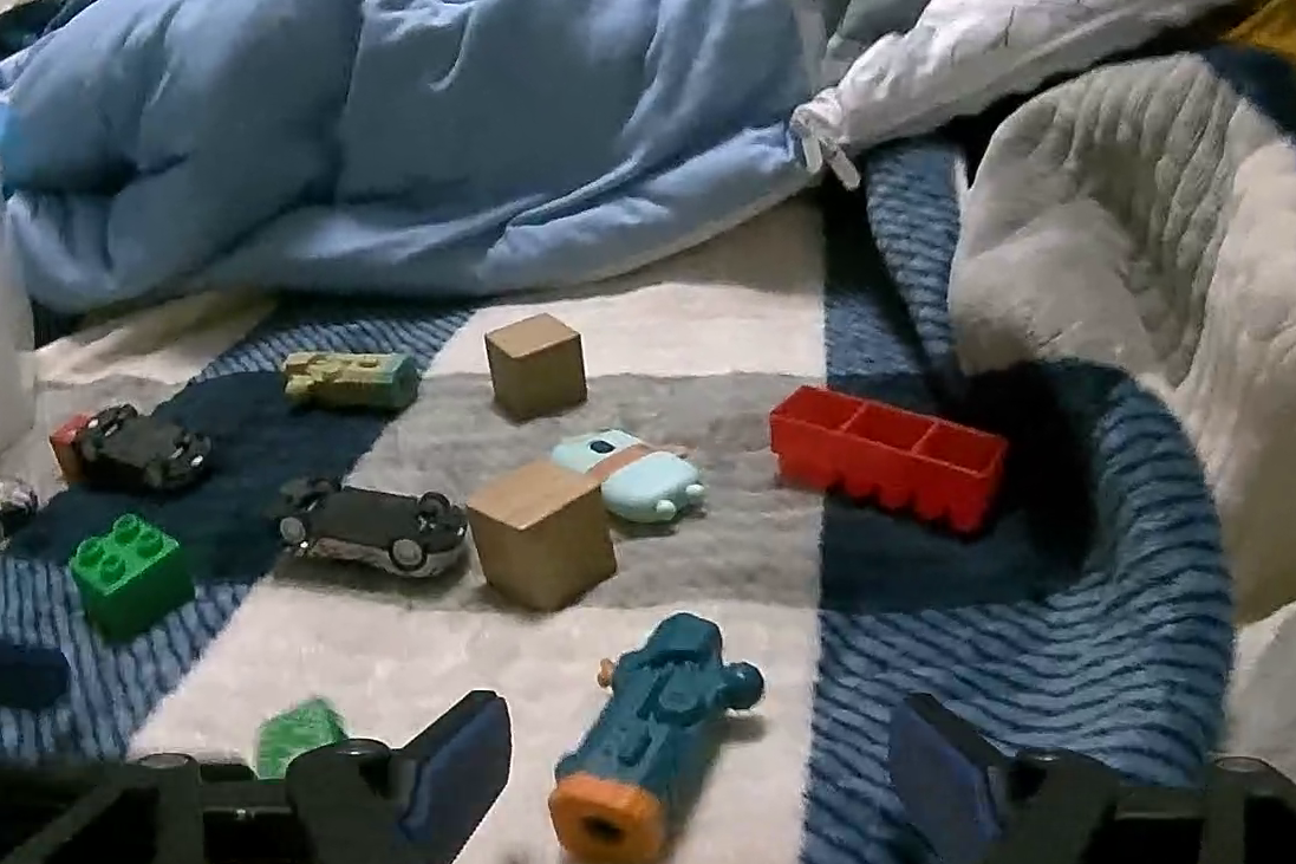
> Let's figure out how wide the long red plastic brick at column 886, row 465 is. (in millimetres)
~32 millimetres
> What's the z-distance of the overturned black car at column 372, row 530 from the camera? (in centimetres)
~25.4 centimetres
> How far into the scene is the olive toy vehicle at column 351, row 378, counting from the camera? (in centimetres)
~34.3 centimetres
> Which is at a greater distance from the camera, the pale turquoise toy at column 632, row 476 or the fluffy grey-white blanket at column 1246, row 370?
The pale turquoise toy
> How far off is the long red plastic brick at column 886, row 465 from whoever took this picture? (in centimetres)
~26.3 centimetres
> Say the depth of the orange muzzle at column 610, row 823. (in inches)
~6.5 inches
